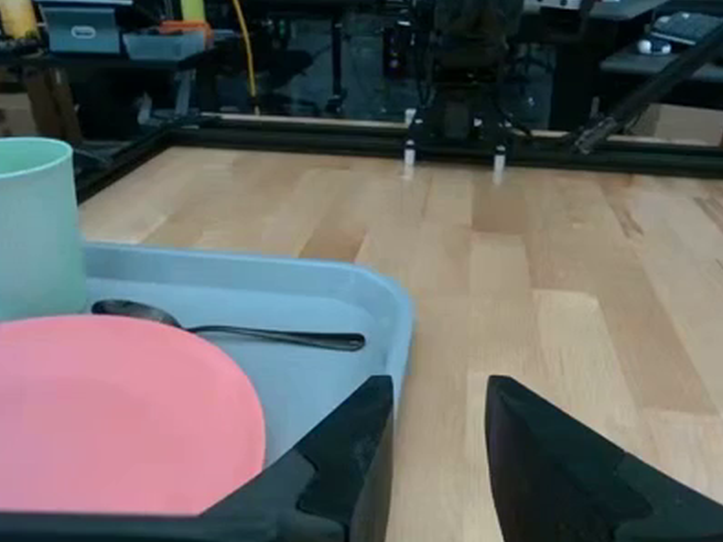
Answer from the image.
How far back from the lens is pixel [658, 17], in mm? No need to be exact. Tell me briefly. The camera sees pixel [658, 17] at a depth of 1193 millimetres.
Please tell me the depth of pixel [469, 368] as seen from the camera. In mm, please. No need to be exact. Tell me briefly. Measured from the camera, pixel [469, 368] is 372 millimetres away.
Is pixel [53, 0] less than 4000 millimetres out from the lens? yes
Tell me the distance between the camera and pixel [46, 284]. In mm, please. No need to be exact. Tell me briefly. From the lens, pixel [46, 284] is about 382 millimetres away.
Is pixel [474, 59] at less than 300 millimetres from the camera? no
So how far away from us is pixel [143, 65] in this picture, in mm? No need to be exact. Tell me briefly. From the lens, pixel [143, 65] is about 1884 millimetres away.
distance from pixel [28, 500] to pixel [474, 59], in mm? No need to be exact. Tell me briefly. Straight-line distance, pixel [28, 500] to pixel [474, 59]: 492 millimetres.
